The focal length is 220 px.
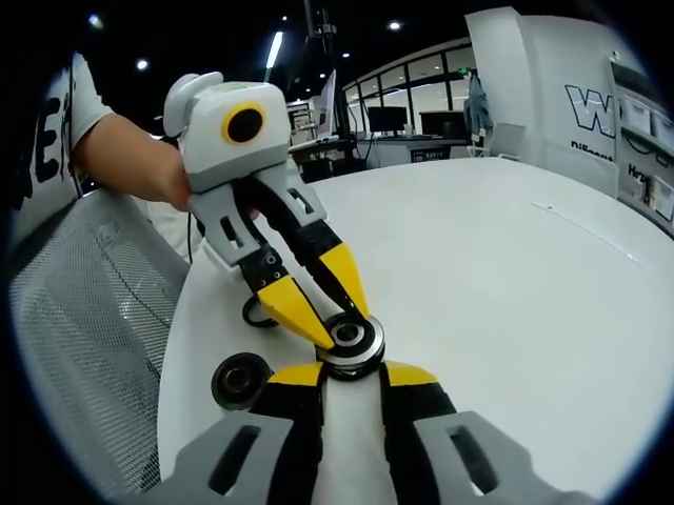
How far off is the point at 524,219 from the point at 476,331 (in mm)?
251

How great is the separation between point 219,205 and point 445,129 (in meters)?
2.50

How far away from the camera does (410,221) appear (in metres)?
0.29

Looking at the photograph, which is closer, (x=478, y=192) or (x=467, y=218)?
(x=467, y=218)

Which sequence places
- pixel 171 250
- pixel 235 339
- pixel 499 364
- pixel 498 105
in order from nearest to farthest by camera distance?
pixel 499 364 → pixel 235 339 → pixel 171 250 → pixel 498 105

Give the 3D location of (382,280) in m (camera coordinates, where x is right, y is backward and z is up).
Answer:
(0.031, -0.196, -0.020)

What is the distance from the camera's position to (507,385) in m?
0.09

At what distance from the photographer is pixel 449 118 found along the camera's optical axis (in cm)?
217.5

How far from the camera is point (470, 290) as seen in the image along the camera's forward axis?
16.5 centimetres

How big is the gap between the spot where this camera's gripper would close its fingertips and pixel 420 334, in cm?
4.9

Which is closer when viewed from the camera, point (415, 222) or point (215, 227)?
point (215, 227)

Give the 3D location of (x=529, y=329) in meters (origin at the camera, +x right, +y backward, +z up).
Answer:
(0.132, -0.116, -0.052)

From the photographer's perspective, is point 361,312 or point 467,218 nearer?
point 361,312

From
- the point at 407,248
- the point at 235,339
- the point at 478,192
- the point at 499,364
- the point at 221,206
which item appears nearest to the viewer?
the point at 499,364

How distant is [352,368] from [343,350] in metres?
0.01

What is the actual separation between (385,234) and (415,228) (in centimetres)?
4.0

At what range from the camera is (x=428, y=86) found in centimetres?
263.4

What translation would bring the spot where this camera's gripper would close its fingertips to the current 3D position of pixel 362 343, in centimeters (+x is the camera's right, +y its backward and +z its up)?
(0.4, 0.5, 1.3)

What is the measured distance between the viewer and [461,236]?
0.24 metres

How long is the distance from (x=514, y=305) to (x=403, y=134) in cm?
262.2

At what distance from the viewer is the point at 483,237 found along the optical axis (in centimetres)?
23.2

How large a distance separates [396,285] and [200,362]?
0.18 meters

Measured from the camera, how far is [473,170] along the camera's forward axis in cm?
54.9

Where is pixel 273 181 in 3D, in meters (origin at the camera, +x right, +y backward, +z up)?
(-0.054, -0.147, 0.055)

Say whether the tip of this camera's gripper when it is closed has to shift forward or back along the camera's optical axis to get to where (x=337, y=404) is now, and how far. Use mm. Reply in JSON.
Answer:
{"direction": "back", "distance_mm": 20}

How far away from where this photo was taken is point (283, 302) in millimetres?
115

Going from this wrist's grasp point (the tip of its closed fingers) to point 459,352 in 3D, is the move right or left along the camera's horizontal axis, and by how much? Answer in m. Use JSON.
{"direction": "right", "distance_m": 0.067}
